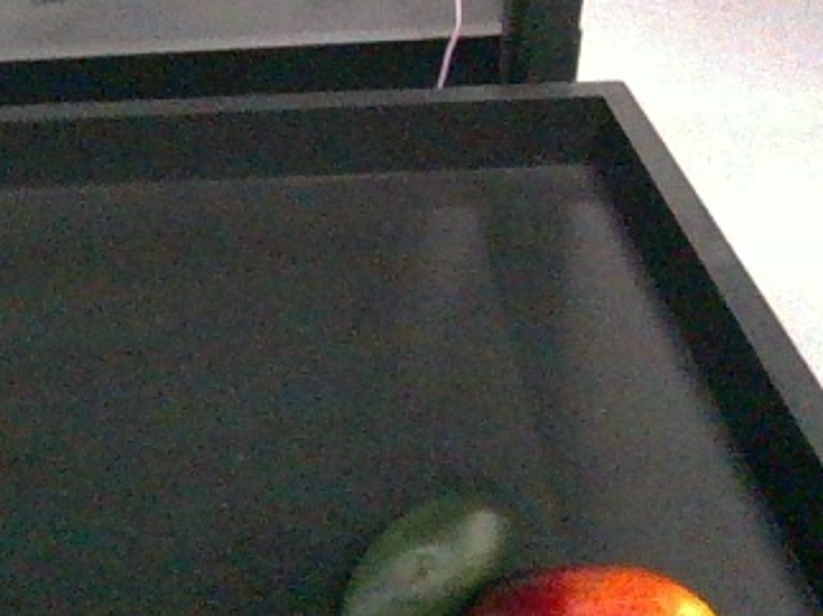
the adjoining green fruit at (426, 563) target offset from the fingertips	4 cm to the right, 33 cm down, 27 cm forward
